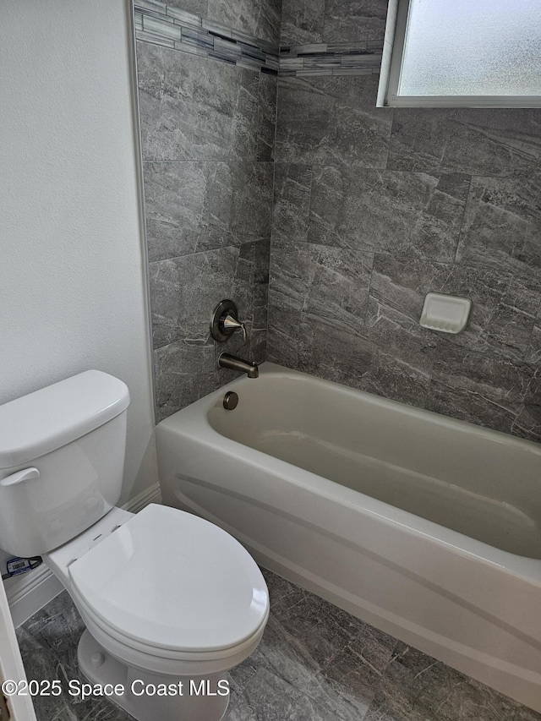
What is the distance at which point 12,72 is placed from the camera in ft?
3.70

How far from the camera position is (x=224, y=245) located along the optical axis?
190 centimetres

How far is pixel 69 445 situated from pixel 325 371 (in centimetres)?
128

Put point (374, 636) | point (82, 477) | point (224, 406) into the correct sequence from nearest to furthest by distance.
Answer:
point (82, 477) → point (374, 636) → point (224, 406)

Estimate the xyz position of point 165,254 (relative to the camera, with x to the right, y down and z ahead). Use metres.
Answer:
(-0.36, -0.36, 1.66)

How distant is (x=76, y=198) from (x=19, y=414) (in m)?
0.61

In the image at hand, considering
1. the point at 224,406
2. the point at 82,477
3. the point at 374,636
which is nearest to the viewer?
the point at 82,477

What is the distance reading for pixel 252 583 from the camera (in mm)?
1209

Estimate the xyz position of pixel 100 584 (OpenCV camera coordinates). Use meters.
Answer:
(-0.42, 0.55, 1.19)

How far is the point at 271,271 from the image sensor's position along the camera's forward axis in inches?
87.8

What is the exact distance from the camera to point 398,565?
1459 millimetres

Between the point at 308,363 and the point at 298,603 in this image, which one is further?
the point at 308,363

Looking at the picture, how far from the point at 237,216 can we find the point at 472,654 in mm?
1700

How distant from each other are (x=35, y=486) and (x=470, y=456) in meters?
1.58

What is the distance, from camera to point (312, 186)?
2.01 meters

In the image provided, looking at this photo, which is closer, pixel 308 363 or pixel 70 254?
pixel 70 254

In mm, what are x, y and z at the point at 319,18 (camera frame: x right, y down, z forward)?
(184, -1274, 1793)

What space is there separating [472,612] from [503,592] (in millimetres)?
126

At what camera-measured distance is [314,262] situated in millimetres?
2109

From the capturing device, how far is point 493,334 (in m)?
1.81

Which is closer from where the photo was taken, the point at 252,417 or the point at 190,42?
the point at 190,42

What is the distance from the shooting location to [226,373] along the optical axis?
2.12 m

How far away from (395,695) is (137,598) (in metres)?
0.84
